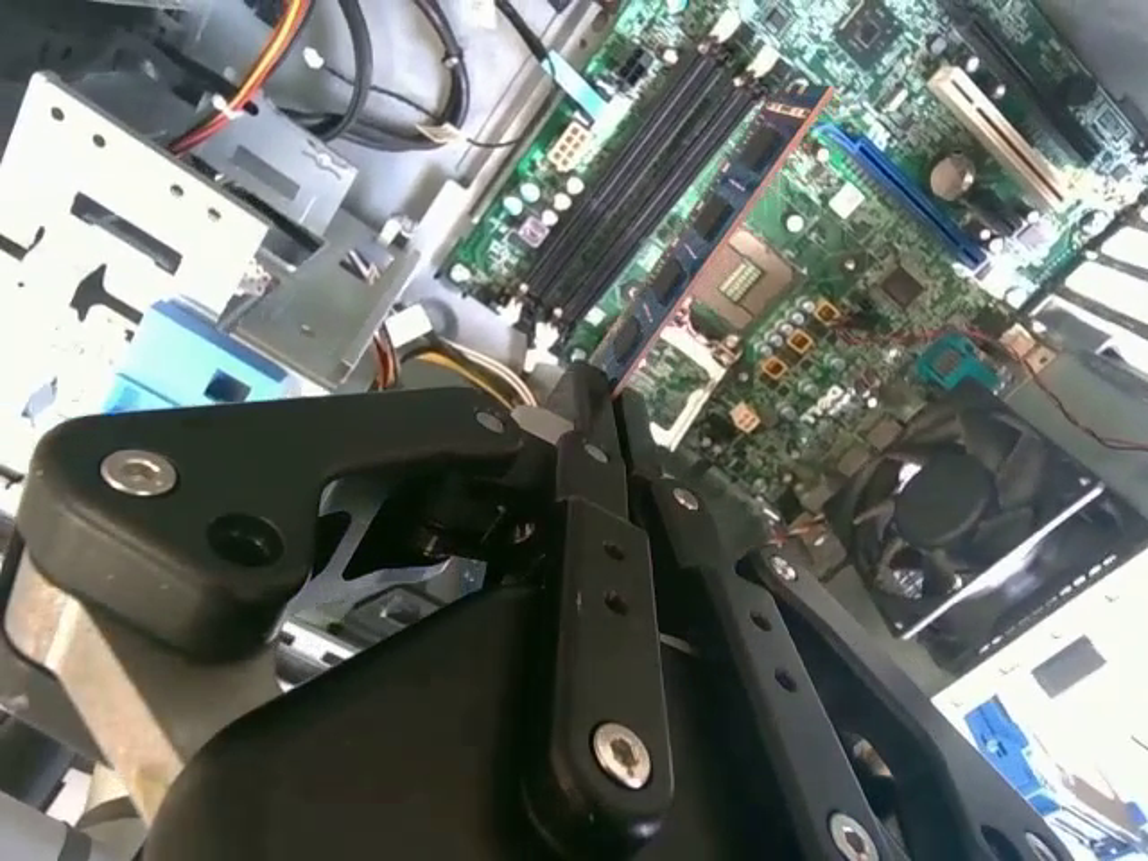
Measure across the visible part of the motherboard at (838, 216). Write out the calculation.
Real size ≈ 24.0 cm
Edges: (602, 46), (1016, 345)
Size in the image = √((1016 - 602)² + (345 - 46)²) = 511 px
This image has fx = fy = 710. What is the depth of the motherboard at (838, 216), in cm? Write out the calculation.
Depth = focal length × real size / size in the image = 710 × 24.0 / 511 = 33.3 cm
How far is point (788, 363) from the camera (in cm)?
37.0
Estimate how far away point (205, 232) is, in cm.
18.8
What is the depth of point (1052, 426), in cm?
29.3
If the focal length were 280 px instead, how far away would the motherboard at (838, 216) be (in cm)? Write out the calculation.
Depth = focal length × real size / size in the image = 280 × 24.0 / 511 = 13.2 cm
